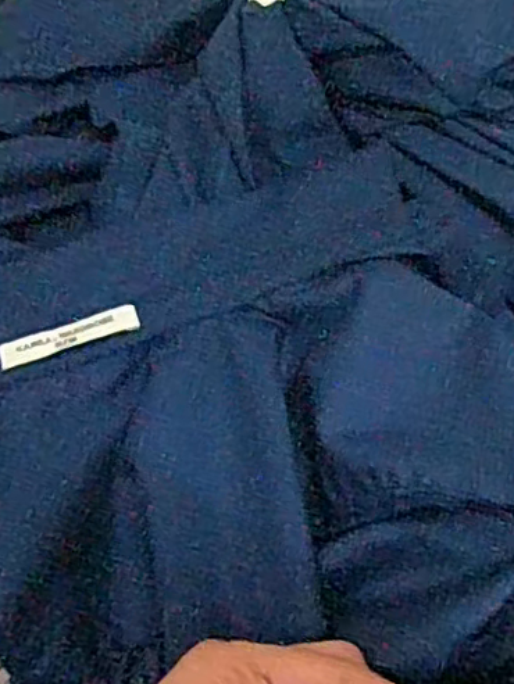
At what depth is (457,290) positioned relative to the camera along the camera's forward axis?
414mm

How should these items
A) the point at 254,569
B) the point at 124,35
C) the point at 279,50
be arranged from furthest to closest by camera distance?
the point at 124,35 > the point at 279,50 > the point at 254,569

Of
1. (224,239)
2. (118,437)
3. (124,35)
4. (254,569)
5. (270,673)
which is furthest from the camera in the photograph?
(124,35)

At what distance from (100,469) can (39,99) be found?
27.7 centimetres

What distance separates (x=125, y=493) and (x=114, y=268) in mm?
124

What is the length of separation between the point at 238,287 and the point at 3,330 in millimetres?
119

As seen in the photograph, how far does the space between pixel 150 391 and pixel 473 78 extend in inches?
9.85

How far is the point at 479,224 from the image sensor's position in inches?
16.75

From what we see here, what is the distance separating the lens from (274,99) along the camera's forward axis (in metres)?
0.46

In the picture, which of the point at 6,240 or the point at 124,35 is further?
the point at 124,35

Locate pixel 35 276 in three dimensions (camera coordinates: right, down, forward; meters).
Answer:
(-0.116, -0.035, 0.424)

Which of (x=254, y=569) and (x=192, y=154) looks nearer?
(x=254, y=569)

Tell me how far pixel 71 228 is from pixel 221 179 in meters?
0.09

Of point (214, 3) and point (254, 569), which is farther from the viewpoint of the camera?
point (214, 3)

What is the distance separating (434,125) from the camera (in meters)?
0.44

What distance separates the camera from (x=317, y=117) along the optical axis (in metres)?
0.45

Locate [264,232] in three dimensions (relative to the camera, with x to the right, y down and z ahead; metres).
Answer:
(0.004, -0.058, 0.422)

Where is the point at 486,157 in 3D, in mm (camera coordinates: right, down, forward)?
(127, -102, 438)

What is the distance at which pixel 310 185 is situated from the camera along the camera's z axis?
1.428ft

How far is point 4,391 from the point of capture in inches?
15.32

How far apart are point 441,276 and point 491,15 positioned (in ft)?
0.53

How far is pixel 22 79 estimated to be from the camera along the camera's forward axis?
54.1 centimetres

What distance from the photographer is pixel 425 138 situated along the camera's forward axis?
0.44m
